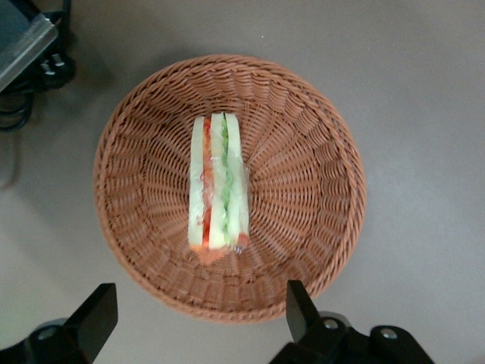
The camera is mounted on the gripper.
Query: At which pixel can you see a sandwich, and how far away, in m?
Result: (217, 182), 0.26m
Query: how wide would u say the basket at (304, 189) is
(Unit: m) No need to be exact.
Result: ~0.29m
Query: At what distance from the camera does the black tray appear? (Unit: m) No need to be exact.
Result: The camera can't see the black tray from here.
